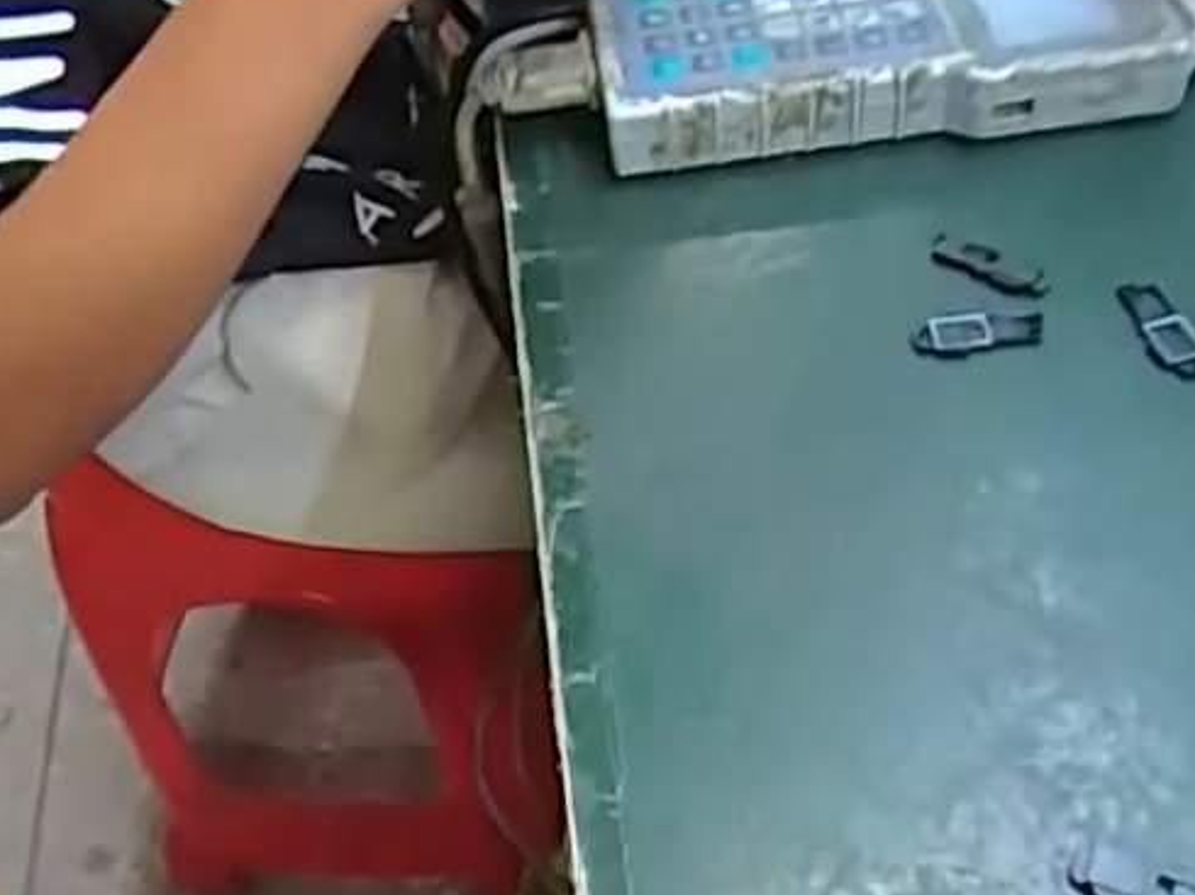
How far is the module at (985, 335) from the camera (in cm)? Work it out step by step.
Edge pixels: (910, 340), (1043, 328)
Actual span ≈ 4.2 cm
Span in pixels = sqrt((1043 - 910)^2 + (340 - 328)^2) = 134 px
Focal length ≈ 1390 px
Distance = focal length * actual span / span in pixels = 1390 * 4.2 / 134 = 43.6 cm
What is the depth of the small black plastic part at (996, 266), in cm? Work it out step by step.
Edge pixels: (933, 239), (1047, 291)
Actual span ≈ 4.1 cm
Span in pixels = sqrt((1047 - 933)^2 + (291 - 239)^2) = 125 px
Distance = focal length * actual span / span in pixels = 1390 * 4.1 / 125 = 45.6 cm
